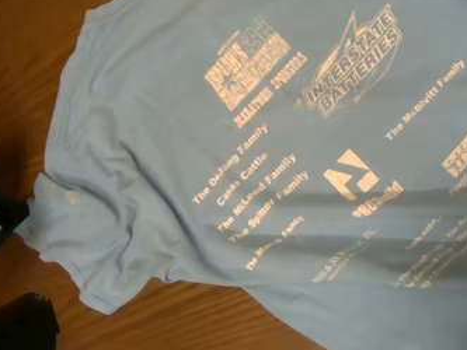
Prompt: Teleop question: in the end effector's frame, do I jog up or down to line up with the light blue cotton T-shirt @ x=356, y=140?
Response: Down

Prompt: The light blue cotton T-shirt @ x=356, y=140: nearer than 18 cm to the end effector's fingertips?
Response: No

